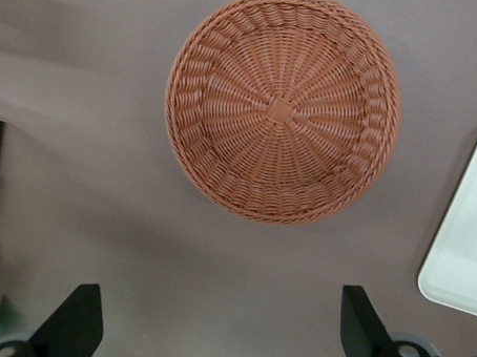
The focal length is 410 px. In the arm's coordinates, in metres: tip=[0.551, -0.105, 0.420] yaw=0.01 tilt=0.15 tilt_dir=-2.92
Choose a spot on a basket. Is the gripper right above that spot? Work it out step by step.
Basket: pixel (281, 106)
Going straight down, the gripper lands at: (286, 141)
Error right in the image: about -0.009 m
Error up in the image: about 0.047 m
Image right, in the arm's axes = (cos(yaw), sin(yaw)) = (cos(0.01), sin(0.01)) = (1.000, 0.010)
Image up, in the arm's axes = (-sin(yaw), cos(yaw)) = (-0.010, 1.000)
Move = error right * image right + error up * image up = -0.009 * (1.000, 0.010) + 0.047 * (-0.010, 1.000) = (-0.009, 0.047) m
Goal = tip + move = (0.551, -0.105) + (-0.009, 0.047) = (0.542, -0.058) m
Length of the move = sqrt((-0.009)^2 + 0.047^2) = 0.048 m
Lined up (within 0.02 m)? 0.048 >= 0.02, so no
